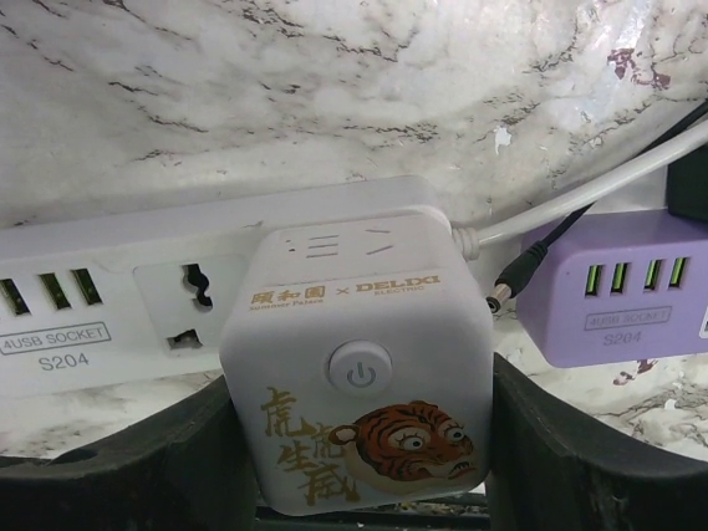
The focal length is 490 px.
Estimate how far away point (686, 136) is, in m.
0.161
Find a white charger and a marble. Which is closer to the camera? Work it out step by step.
White charger: pixel (355, 353), depth ≈ 10.1 cm
Marble: pixel (142, 105), depth ≈ 15.1 cm
Depths: 10.1 < 15.1
Closer to the camera: white charger
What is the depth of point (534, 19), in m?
0.153
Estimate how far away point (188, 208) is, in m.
0.162
